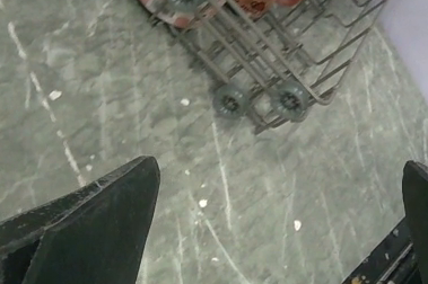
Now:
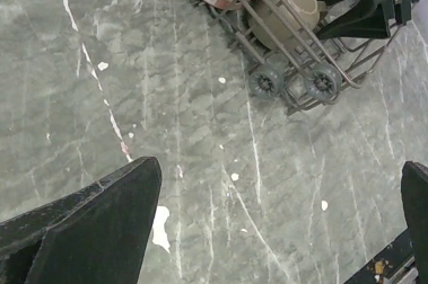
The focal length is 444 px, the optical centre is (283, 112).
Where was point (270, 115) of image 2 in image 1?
[237, 135]
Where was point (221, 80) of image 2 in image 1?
[184, 102]
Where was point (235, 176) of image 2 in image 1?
[203, 202]
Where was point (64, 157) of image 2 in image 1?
[15, 197]
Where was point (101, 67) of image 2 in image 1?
[53, 96]
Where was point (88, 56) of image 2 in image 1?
[38, 85]
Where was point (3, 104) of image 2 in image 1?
out of view
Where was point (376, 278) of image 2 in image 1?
out of view
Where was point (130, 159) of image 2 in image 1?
hidden
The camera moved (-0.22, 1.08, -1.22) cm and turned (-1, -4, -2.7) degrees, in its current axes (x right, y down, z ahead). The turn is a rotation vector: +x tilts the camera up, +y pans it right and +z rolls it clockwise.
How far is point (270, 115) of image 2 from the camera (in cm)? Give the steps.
Match in image 1: (237, 135)
Lens distortion: small
With the camera's turn undone = (237, 135) rotated by (1, 4, 2.7) degrees = (267, 126)
Shift in y = 126 − 115 = 11 px
Pixels from centre = 126 − 112 = 14 px
Depth = (focal length × move down − pixels from centre × move ahead) ÷ shift = (444 × 1.08 − 14 × (-1.22)) ÷ 11 = (479.52 − (-17.08)) ÷ 11 = 496.6 ÷ 11 = 45.1 cm
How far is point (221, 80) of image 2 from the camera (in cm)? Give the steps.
Match in image 1: (184, 102)
Lens distortion: small
With the camera's turn undone = (184, 102) rotated by (1, 4, 2.7) degrees = (217, 91)
Shift in y = 91 − 80 = 11 px
Pixels from centre = 91 − 112 = -21 px
Depth = (focal length × move down − pixels from centre × move ahead) ÷ shift = (444 × 1.08 − (-21) × (-1.22)) ÷ 11 = (479.52 − 25.62) ÷ 11 = 453.9 ÷ 11 = 41.3 cm
